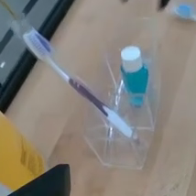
How far from the camera would you say pixel [71, 94] is (cm)? Return JSON.
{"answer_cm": 45.8}
By how much does the camera's distance to pixel [183, 41] exceed its distance to pixel [103, 146] (cm)? Return JSON.
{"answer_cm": 6.9}
depth of the small teal tube at [133, 73]
Report lengths in cm. Return JSON.
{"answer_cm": 35.3}
What is the direct line distance between pixel [193, 133] and the small teal tube at [133, 73] (cm)? Return JSON.
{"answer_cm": 10.8}
Could you figure out which of pixel [168, 26] and the purple-handled toothbrush at [90, 98] is farther away? Return JSON.
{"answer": "pixel [168, 26]"}
Estimate how far from the lens pixel [103, 5] is. Report lengths in cm. Return JSON.
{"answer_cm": 56.6}
Check: pixel [193, 133] nearer than 70 cm to camera? Return JSON.
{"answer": true}
Measure the straight-line distance from the purple-handled toothbrush at [90, 98] to pixel [103, 5]. Report lengths in cm. Return JSON.
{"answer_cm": 28.8}
